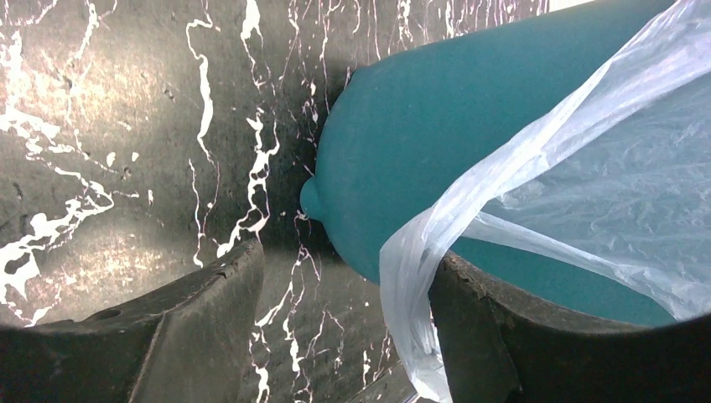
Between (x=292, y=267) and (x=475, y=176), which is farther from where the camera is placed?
(x=292, y=267)

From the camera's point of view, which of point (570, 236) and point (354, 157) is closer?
point (570, 236)

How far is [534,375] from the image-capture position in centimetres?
6.3

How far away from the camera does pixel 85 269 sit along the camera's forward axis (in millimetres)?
186

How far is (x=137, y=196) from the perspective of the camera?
0.662ft

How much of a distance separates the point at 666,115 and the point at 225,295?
0.550 ft

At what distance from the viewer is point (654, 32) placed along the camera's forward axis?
5.18 inches

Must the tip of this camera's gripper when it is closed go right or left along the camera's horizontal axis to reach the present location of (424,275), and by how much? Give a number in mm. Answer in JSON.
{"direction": "right", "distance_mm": 30}

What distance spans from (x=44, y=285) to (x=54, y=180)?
51mm

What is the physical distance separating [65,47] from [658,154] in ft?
0.862

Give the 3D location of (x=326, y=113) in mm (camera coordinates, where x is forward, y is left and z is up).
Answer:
(303, 19, 76)

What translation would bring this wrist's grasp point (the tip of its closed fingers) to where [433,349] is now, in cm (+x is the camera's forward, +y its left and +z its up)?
(-0.6, -3.6, -4.0)

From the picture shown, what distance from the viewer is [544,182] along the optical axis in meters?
0.156

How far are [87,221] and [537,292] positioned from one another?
0.732 feet

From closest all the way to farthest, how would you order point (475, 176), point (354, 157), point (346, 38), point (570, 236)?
point (475, 176), point (570, 236), point (354, 157), point (346, 38)

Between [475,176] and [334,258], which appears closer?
[475,176]

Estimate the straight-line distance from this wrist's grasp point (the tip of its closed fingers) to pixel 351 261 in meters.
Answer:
0.122

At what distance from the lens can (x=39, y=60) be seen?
6.46 inches

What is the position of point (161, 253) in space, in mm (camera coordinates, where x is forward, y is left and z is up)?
(215, 112, -29)

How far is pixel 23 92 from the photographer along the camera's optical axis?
16.1cm

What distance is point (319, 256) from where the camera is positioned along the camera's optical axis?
0.316m

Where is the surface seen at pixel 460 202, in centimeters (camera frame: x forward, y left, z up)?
(13.0, -4.0, 0.1)

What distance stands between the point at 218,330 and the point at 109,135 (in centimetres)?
14.5

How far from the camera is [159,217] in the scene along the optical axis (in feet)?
0.695

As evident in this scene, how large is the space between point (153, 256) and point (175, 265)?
15mm

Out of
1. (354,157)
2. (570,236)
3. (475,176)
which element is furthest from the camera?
(354,157)

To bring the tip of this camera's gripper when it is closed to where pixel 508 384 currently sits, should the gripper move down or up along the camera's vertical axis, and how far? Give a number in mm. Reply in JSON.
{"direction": "down", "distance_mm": 19}
